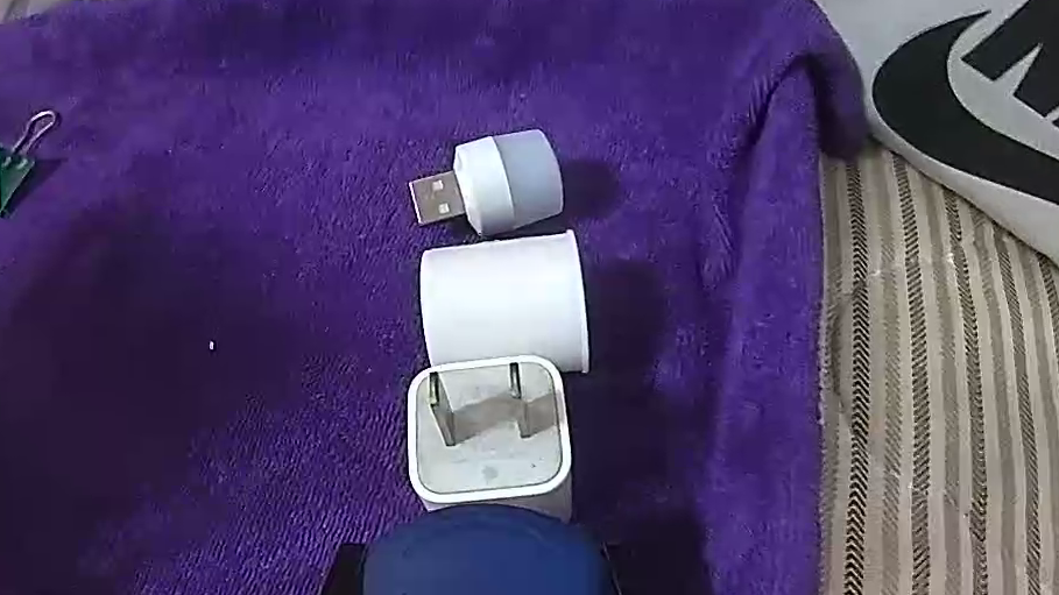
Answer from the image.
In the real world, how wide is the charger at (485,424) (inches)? 1.1 inches
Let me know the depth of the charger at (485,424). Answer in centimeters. 12.1 centimeters
